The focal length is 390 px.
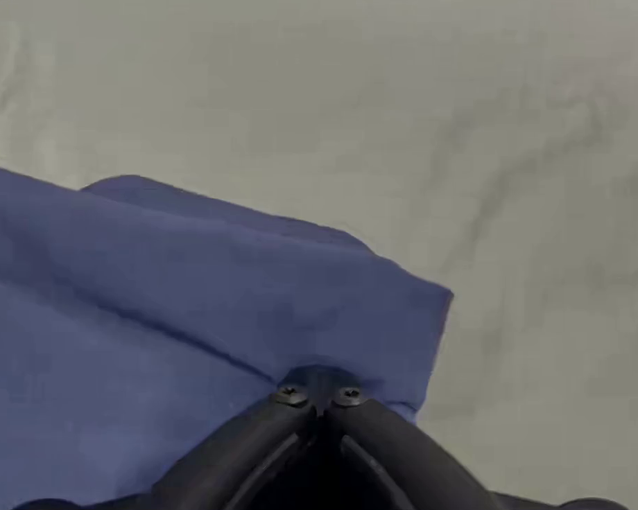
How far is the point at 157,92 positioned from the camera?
0.252 meters

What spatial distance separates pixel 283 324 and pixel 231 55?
0.830 ft

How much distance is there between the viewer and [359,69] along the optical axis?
0.856 feet

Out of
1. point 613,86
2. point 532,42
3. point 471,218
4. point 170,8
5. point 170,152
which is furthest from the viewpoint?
point 170,8

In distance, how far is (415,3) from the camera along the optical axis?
361mm

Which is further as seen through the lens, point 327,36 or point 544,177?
point 327,36

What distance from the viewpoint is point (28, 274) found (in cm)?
13.2

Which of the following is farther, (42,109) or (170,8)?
(170,8)

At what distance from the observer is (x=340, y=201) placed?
181 millimetres

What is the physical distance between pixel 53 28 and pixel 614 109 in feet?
2.097

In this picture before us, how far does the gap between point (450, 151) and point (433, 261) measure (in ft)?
0.245

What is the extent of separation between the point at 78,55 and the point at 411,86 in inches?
12.96

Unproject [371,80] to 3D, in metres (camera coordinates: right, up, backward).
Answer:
(0.036, 0.119, -0.250)

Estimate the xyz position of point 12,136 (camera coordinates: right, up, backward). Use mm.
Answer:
(-236, 82, -233)

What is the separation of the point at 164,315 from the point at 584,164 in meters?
0.228

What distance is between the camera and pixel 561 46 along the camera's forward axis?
11.79 inches

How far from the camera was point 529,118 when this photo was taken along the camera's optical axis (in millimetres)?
220

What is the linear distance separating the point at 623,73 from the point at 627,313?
0.273 meters

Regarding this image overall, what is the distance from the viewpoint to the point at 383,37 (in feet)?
0.985

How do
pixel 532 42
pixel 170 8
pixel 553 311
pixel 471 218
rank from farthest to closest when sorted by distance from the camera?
pixel 170 8 → pixel 532 42 → pixel 471 218 → pixel 553 311

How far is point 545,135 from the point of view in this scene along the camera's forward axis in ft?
0.684

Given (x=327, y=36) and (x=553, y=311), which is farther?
(x=327, y=36)

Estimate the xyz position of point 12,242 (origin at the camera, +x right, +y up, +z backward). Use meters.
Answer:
(-0.128, 0.001, -0.134)
